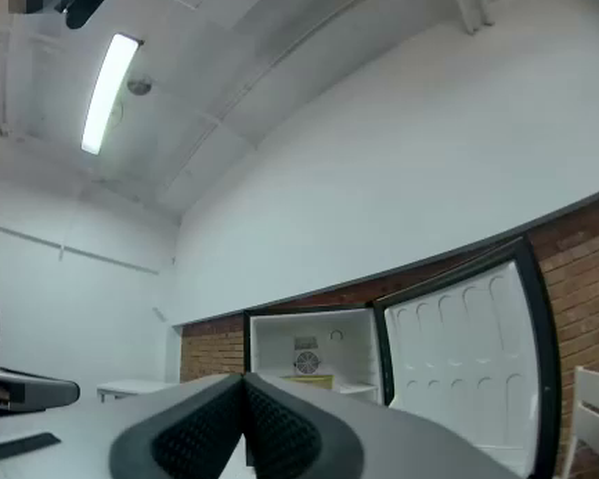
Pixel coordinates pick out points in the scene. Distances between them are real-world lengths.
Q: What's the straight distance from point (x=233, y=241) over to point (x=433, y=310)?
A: 1.60 meters.
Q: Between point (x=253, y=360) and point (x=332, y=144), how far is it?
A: 1.39 meters.
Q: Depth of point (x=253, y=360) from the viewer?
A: 0.52 meters.
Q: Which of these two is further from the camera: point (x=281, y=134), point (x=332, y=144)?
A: Point (x=281, y=134).
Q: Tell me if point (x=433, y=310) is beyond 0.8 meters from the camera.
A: No.
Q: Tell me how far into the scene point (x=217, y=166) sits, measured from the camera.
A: 2.26 meters.
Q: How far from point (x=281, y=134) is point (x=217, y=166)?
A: 0.87 meters.
